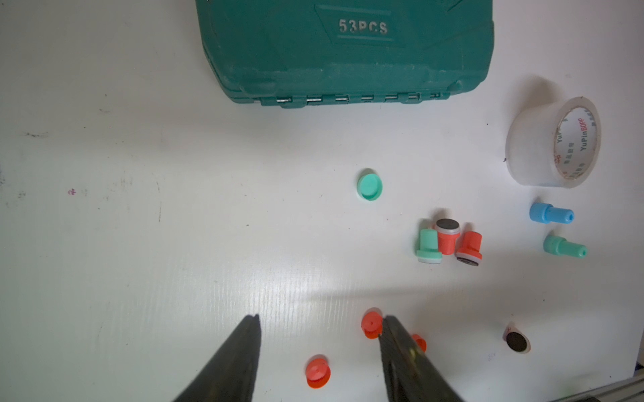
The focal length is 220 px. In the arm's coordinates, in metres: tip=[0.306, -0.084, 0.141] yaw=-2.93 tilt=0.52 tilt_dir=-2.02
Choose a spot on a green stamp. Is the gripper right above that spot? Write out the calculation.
Green stamp: at (565, 247)
Where the gripper would land: (276, 247)
Offset right in the image ≈ 0.396 m
Offset up in the image ≈ -0.027 m
Image right, in the arm's axes = (cos(yaw), sin(yaw)) = (cos(-2.93), sin(-2.93)) = (-0.978, -0.210)
Image up, in the arm's axes = (-sin(yaw), cos(yaw)) = (0.210, -0.978)
Move = offset right × image right + offset up × image up = 0.396 × (-0.978, -0.210) + (-0.027) × (0.210, -0.978) = (-0.393, -0.057) m
Target = tip + move = (0.306, -0.084) + (-0.393, -0.057) = (-0.087, -0.141) m
Distance to move = √((-0.393)² + (-0.057)²) = 0.397 m
Lined up (within 0.02 m)? 0.397 ≥ 0.02, so no
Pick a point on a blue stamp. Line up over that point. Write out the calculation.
Blue stamp: at (550, 213)
Where the gripper would land: (276, 247)
Offset right in the image ≈ 0.359 m
Offset up in the image ≈ 0.019 m
Image right, in the arm's axes = (cos(yaw), sin(yaw)) = (cos(-2.93), sin(-2.93)) = (-0.978, -0.210)
Image up, in the arm's axes = (-sin(yaw), cos(yaw)) = (0.210, -0.978)
Move = offset right × image right + offset up × image up = 0.359 × (-0.978, -0.210) + 0.019 × (0.210, -0.978) = (-0.347, -0.094) m
Target = tip + move = (0.306, -0.084) + (-0.347, -0.094) = (-0.041, -0.178) m
Distance to move = √((-0.347)² + (-0.094)²) = 0.360 m
Lined up before moving (within 0.02 m)? 0.360 ≥ 0.02, so no
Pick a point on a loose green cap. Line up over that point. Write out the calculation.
Loose green cap: at (369, 187)
Where the gripper would land: (276, 247)
Offset right in the image ≈ 0.096 m
Offset up in the image ≈ 0.054 m
Image right, in the arm's axes = (cos(yaw), sin(yaw)) = (cos(-2.93), sin(-2.93)) = (-0.978, -0.210)
Image up, in the arm's axes = (-sin(yaw), cos(yaw)) = (0.210, -0.978)
Move = offset right × image right + offset up × image up = 0.096 × (-0.978, -0.210) + 0.054 × (0.210, -0.978) = (-0.083, -0.073) m
Target = tip + move = (0.306, -0.084) + (-0.083, -0.073) = (0.223, -0.157) m
Distance to move = √((-0.083)² + (-0.073)²) = 0.111 m
Lined up before moving (within 0.02 m)? 0.111 ≥ 0.02, so no
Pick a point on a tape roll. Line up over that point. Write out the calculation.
Tape roll: at (553, 143)
Where the gripper would land: (276, 247)
Offset right in the image ≈ 0.301 m
Offset up in the image ≈ 0.099 m
Image right, in the arm's axes = (cos(yaw), sin(yaw)) = (cos(-2.93), sin(-2.93)) = (-0.978, -0.210)
Image up, in the arm's axes = (-sin(yaw), cos(yaw)) = (0.210, -0.978)
Move = offset right × image right + offset up × image up = 0.301 × (-0.978, -0.210) + 0.099 × (0.210, -0.978) = (-0.274, -0.160) m
Target = tip + move = (0.306, -0.084) + (-0.274, -0.160) = (0.032, -0.244) m
Distance to move = √((-0.274)² + (-0.160)²) = 0.317 m
Lined up before moving (within 0.02 m)? 0.317 ≥ 0.02, so no
